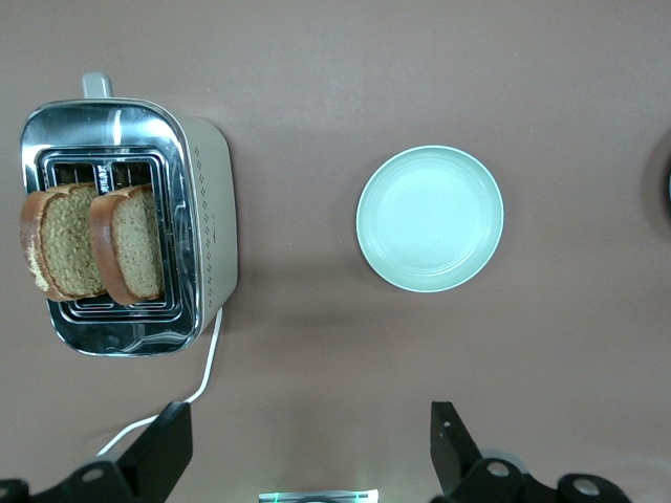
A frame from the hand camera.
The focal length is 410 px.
Q: For someone being photographed and looking back at this camera, is the bread slice @ (55, 214) on their right or left?
A: Right
Q: Suppose the lens faces south horizontally: is the toaster @ (106, 140) more to the west or east of the image centre?
A: East
Q: Which direction, right or left, would the bread slice @ (55, 214) travel in this view if relocated farther from the gripper on the same side?
A: Left
